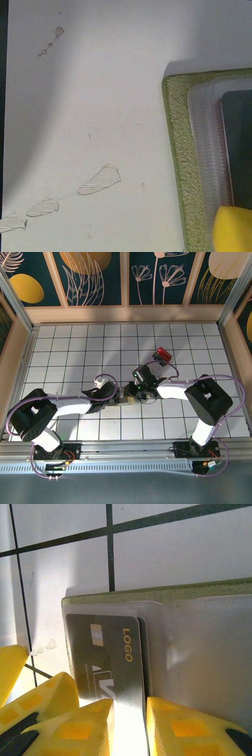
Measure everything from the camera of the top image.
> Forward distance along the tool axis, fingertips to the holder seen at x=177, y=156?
1.6cm
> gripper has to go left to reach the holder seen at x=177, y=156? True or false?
false
